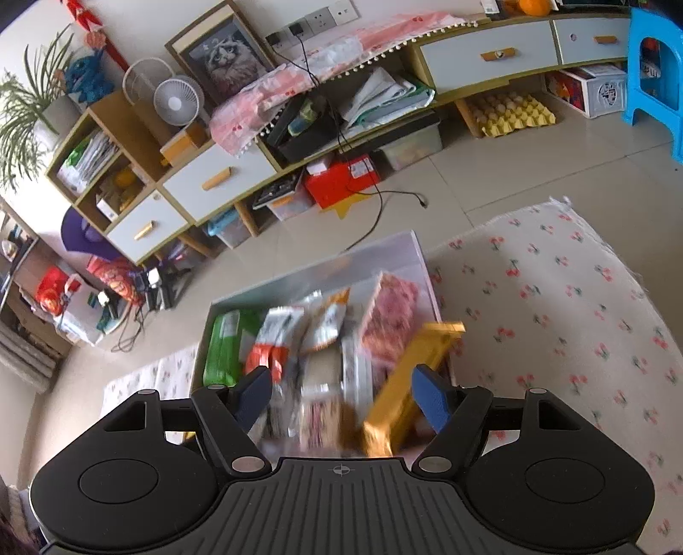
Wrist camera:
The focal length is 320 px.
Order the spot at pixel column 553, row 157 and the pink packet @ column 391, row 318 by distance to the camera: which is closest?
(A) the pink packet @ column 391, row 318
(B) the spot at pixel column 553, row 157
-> (A)
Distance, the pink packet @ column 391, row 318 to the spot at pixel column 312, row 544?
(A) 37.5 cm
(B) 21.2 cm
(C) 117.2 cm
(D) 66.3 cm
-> (B)
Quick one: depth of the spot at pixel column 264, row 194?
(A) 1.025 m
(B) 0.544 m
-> (A)
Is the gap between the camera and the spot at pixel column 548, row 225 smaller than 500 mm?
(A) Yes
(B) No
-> (A)
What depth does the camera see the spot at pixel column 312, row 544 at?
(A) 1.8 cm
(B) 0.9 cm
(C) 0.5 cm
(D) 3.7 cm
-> (D)
